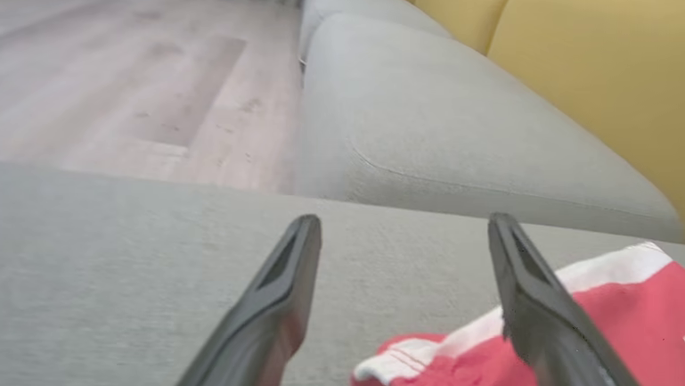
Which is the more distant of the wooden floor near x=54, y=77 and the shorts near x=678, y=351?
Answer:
My answer is the wooden floor.
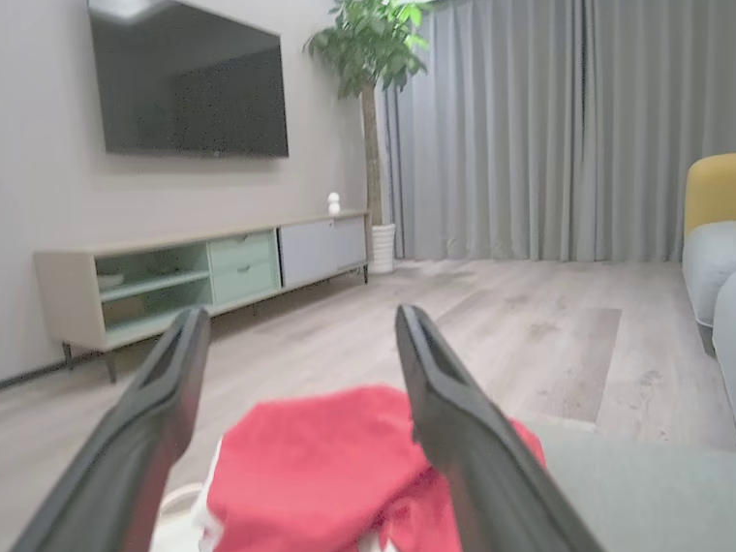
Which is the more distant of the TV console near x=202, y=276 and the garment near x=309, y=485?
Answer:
My answer is the TV console.
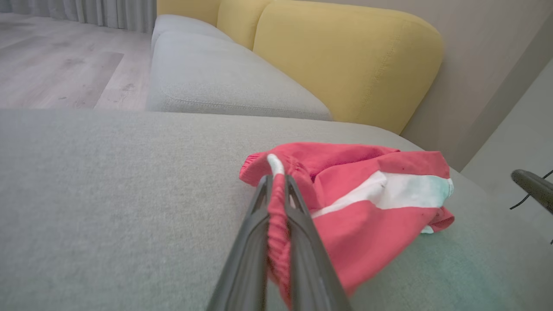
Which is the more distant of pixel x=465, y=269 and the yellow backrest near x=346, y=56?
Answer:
My answer is the yellow backrest near x=346, y=56.
